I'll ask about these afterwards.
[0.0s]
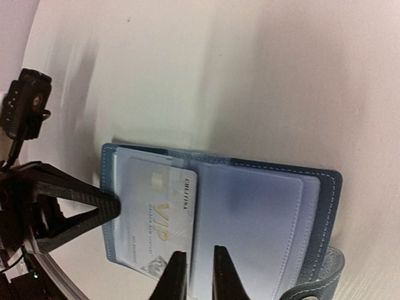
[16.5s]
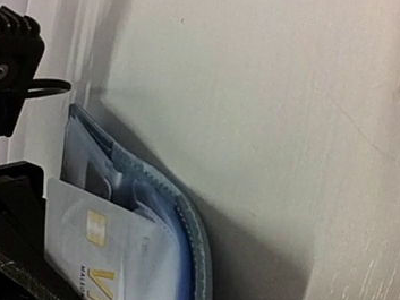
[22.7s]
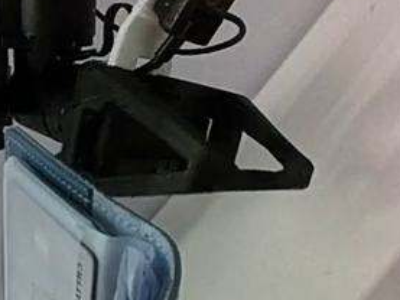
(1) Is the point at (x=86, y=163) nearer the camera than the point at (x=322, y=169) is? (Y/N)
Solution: Y.
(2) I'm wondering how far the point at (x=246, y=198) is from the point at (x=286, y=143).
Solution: Roughly 21.3 centimeters.
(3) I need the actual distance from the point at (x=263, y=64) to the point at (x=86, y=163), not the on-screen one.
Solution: Looks like 43.2 centimeters.
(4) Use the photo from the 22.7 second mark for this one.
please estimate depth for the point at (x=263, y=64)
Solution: It's 62.4 centimeters away.
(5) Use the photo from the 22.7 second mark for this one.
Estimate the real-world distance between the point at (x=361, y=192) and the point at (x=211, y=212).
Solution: Roughly 19.1 centimeters.
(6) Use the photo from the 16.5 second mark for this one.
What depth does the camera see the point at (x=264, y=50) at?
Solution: That's 9.0 centimeters.
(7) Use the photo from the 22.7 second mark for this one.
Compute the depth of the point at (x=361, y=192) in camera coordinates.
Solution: Close to 37.4 centimeters.
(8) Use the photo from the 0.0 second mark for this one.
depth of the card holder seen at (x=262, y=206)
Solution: Estimated at 10.2 centimeters.
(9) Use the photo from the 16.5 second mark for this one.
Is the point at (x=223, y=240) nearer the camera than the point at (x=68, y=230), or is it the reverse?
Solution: the point at (x=223, y=240)
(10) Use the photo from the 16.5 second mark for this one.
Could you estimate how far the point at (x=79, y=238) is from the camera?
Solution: Estimated at 12.9 centimeters.
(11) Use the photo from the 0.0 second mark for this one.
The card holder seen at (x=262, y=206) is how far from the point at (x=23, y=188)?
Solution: Best guess: 15.5 centimeters.
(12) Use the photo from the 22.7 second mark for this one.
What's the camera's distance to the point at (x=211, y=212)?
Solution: I'd estimate 52.3 centimeters.
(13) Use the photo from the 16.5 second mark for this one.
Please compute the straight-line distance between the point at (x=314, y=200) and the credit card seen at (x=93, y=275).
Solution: Around 8.5 centimeters, point to point.
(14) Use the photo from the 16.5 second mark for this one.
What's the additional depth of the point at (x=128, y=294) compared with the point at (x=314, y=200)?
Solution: Approximately 4.1 centimeters.
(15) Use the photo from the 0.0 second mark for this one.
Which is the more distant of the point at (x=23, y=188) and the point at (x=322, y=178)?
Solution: It would be the point at (x=23, y=188).
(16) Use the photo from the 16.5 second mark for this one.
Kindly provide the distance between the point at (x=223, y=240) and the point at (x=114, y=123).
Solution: The distance is about 8.7 centimeters.
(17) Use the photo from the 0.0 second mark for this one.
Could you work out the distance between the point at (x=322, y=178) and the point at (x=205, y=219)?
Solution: Around 6.7 centimeters.
